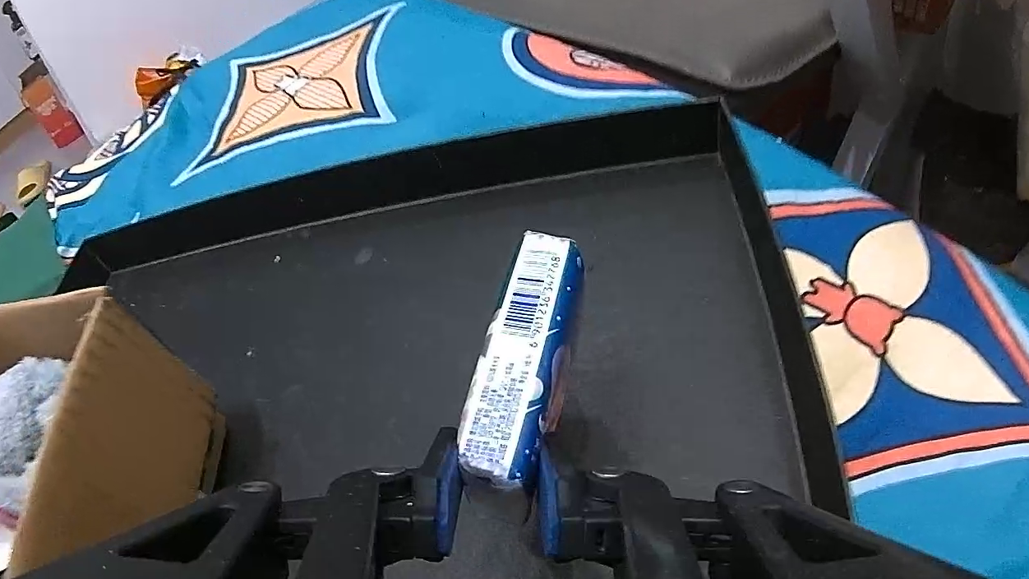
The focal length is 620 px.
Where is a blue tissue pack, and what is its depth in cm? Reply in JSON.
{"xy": [526, 354], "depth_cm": 13.9}
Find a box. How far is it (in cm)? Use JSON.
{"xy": [99, 404], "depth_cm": 17.7}
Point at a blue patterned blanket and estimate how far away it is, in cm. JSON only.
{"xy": [937, 345], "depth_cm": 20.8}
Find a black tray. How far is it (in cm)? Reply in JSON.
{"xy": [337, 295], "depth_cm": 29.8}
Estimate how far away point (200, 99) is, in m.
0.50
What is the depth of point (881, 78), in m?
0.45
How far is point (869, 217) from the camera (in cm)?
25.2
